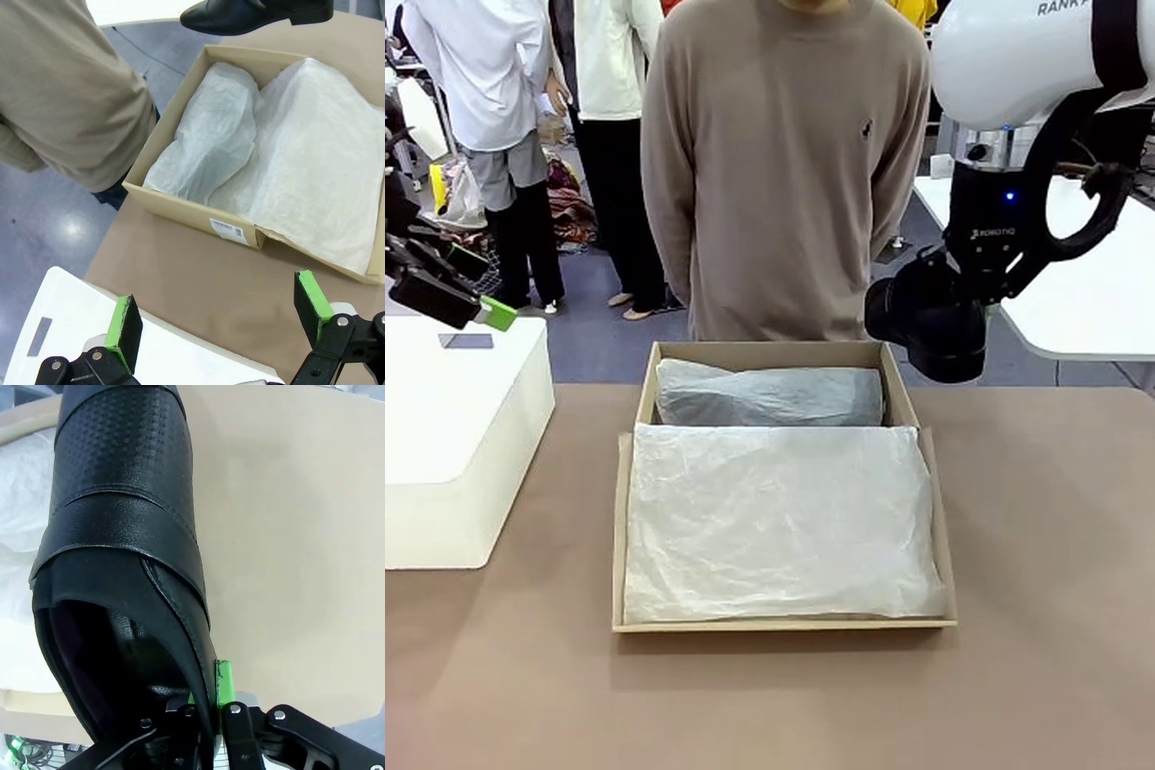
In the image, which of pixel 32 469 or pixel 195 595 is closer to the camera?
pixel 195 595

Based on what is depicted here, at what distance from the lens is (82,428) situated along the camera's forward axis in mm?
111

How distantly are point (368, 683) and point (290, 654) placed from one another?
0.198m

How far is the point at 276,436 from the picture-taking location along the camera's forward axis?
0.338 meters

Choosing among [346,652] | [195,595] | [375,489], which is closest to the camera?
[195,595]

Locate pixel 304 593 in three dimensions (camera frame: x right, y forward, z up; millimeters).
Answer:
(163, 402, -23)

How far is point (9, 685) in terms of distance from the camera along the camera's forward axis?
1.403 ft

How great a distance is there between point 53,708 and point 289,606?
42.2 cm

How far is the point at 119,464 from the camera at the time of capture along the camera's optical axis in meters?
0.102

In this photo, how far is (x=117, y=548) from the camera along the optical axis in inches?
3.40

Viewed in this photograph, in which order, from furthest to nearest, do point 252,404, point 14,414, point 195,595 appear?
point 252,404 > point 14,414 > point 195,595

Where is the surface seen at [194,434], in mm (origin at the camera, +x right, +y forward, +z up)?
(1, 338, 179)

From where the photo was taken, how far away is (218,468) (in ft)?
1.150

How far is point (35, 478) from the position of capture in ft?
0.868

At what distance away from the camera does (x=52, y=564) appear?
8.8 cm

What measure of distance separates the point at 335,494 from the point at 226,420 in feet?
0.584

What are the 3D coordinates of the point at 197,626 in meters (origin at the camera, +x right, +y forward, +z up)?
(0.001, 0.096, -0.016)

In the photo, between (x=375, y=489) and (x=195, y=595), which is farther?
(x=375, y=489)

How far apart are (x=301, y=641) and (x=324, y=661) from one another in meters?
0.065

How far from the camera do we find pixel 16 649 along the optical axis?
31.1 cm

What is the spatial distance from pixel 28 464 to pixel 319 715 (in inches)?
23.89

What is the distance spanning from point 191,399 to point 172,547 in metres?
0.314

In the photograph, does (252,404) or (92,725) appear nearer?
(92,725)
